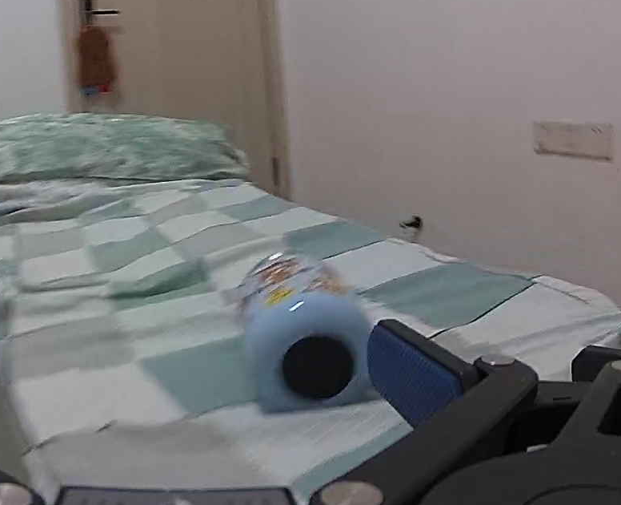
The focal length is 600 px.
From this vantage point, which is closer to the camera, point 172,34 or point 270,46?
point 172,34

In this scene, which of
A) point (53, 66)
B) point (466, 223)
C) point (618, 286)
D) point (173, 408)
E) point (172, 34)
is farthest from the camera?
point (172, 34)

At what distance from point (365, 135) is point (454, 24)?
621mm

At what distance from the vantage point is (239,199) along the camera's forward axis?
3.038 ft

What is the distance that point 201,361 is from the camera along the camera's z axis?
1.470 ft

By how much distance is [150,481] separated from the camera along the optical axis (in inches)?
11.84

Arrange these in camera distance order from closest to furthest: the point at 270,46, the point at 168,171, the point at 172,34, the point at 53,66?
the point at 168,171
the point at 53,66
the point at 172,34
the point at 270,46

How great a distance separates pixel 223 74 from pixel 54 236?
1760 mm

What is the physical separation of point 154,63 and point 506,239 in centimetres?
150.5

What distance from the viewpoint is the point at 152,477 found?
0.998ft

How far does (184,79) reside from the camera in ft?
7.682

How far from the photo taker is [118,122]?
47.59 inches

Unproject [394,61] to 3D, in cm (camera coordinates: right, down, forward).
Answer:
(30.7, -64.7, 199.5)

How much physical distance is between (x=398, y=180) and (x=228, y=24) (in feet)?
3.278

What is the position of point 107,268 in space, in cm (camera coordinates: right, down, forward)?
(-24.7, 2.2, 70.5)

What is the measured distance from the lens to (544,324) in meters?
0.429

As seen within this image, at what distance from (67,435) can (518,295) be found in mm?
357

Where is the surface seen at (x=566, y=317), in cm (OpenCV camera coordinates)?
(19.9, 5.4, 43.2)

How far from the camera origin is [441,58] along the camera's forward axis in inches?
71.18

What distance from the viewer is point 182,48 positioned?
2.307 metres

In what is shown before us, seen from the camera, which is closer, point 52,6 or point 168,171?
point 168,171

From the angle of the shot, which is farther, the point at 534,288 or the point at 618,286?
the point at 618,286

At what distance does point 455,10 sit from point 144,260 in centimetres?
140.4
